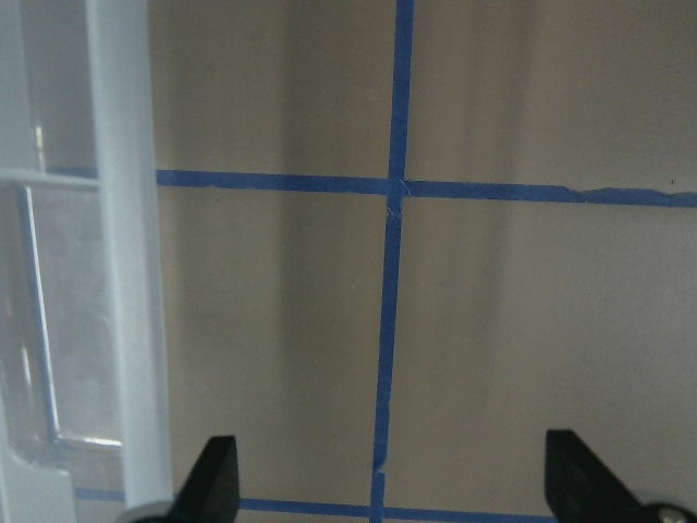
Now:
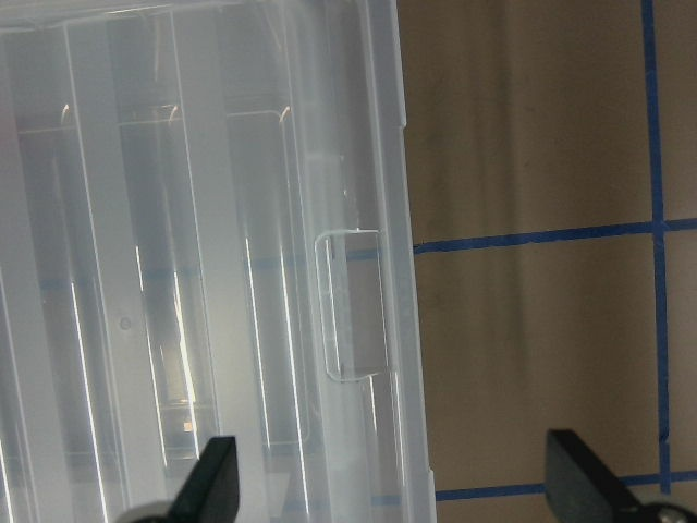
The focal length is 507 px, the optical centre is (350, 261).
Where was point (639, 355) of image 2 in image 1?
[355, 360]
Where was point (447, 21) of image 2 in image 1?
out of view
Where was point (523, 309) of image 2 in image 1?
[200, 279]
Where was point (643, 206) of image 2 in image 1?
[378, 154]
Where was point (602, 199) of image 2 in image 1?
[318, 137]
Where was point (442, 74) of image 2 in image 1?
out of view
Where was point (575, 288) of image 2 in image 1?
[273, 259]
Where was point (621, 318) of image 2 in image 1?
[333, 308]
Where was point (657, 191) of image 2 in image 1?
[398, 134]
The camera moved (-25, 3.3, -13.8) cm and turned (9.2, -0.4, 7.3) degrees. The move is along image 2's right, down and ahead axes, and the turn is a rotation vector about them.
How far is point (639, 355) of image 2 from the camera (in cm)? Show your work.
Same point in image 1: (355, 360)
Lens distortion: small
Corrected for the turn = (355, 360) rotated by (-9.2, 0.4, -7.3) degrees = (377, 446)
Parallax in x = 377 − 639 = -262 px
Pixels from centre = 377 − 350 = 27 px
Depth = (focal length × move right − pixels from centre × move ahead) / parallax = (507 × (-25) − 27 × (-13.8)) / (-262) = (-12675 − (-372.6)) / (-262) = -12302.4 / (-262) = 47.0 cm
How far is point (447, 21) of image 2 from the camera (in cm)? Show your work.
Same point in image 1: out of view, so can't triangulate
Depth by eye ≈ 44.3 cm
